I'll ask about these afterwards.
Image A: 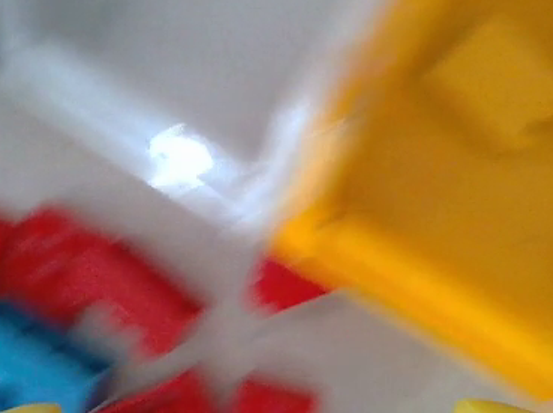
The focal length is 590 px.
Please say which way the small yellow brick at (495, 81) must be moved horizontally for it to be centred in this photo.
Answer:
left
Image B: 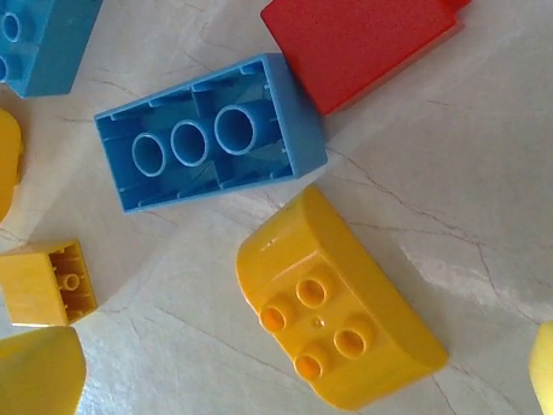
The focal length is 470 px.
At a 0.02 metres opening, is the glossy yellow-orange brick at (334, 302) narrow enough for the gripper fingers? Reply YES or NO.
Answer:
NO
